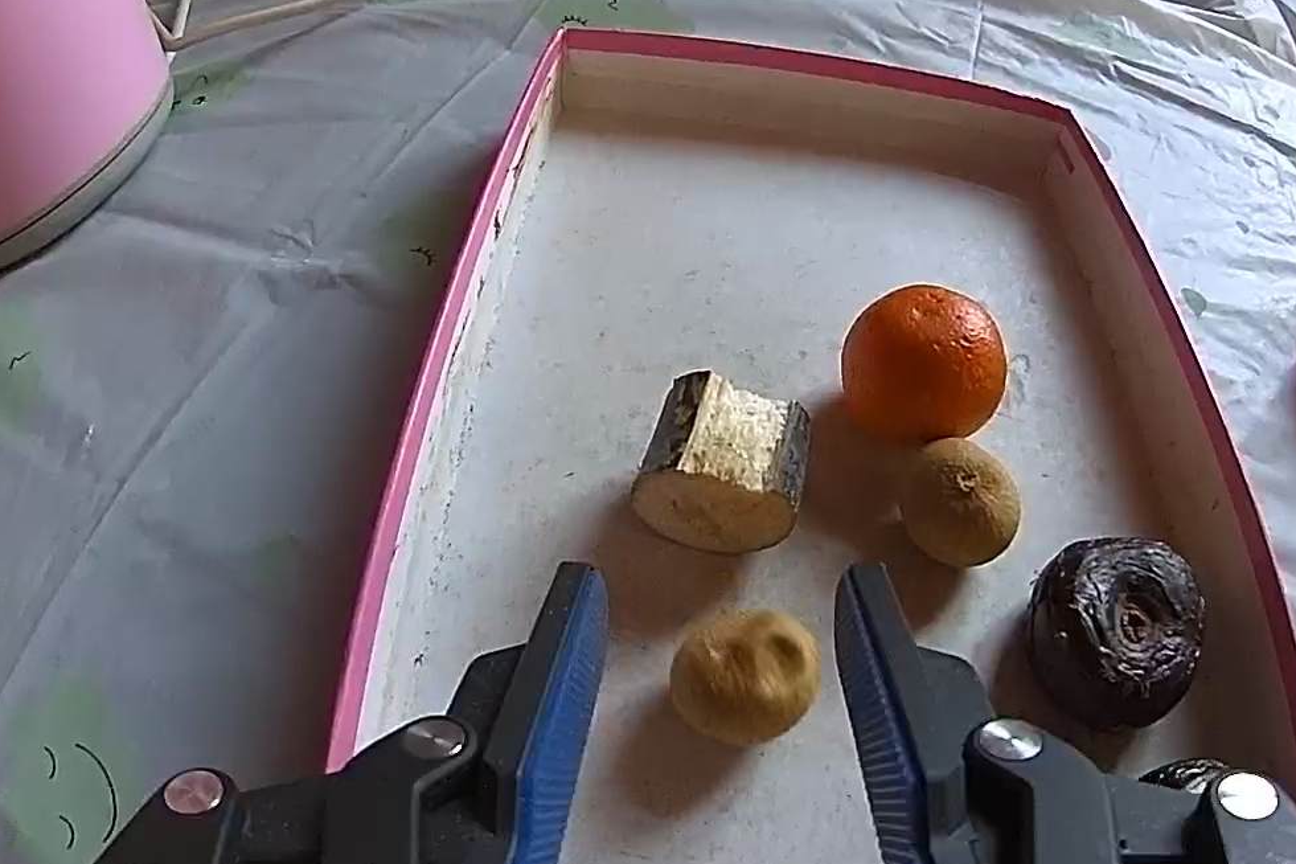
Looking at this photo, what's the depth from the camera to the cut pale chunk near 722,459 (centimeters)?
Its depth is about 15.4 cm.
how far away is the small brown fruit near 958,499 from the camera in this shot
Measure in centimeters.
It's 16.3 cm away.
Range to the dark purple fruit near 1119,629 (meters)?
About 0.147 m.
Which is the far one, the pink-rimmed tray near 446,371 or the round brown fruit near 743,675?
The pink-rimmed tray, by depth.
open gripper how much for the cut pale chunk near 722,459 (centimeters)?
It's about 3.1 cm across.
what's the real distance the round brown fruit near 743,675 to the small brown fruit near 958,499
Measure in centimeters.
The distance is about 6.1 cm.
